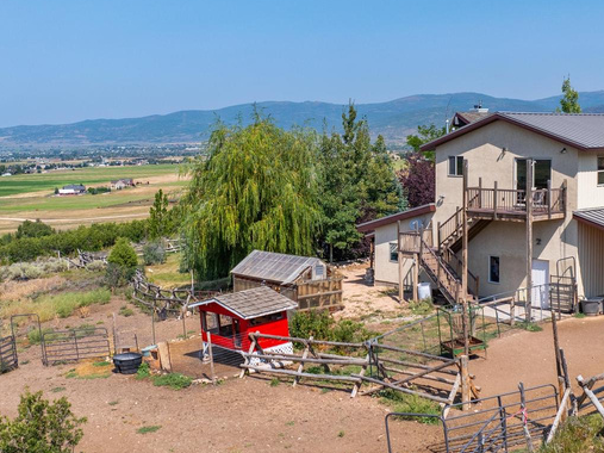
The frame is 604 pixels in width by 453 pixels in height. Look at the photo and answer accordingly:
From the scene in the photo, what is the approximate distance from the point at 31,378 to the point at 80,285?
18047 millimetres

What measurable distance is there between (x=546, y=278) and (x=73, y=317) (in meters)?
20.5

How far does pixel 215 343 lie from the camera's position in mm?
21647

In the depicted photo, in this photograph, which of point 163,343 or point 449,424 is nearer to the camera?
point 449,424

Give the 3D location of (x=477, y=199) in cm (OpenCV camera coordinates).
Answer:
(676, -104, 2544)

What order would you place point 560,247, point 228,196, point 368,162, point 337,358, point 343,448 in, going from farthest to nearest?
point 368,162 > point 228,196 > point 560,247 > point 337,358 > point 343,448

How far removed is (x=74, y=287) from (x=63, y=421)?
29158 millimetres

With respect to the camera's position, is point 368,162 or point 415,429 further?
point 368,162

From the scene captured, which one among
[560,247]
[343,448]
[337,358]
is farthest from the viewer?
[560,247]

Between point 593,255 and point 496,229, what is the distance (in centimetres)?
384

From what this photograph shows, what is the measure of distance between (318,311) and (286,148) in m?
10.9

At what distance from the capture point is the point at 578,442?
12.6 m

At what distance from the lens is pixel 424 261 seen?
2674cm

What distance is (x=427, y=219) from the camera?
2862cm

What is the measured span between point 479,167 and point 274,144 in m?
10.5

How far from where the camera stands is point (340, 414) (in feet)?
53.6

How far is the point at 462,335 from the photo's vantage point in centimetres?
1995

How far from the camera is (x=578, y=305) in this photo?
23505 millimetres

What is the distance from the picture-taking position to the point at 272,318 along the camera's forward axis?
21.2 m

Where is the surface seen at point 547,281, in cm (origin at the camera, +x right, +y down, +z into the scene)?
(907, 204, 2436)

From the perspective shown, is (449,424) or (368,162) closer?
(449,424)

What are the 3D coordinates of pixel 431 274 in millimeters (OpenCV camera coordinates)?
(5128, 1897, 26136)

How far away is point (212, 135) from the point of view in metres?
32.4
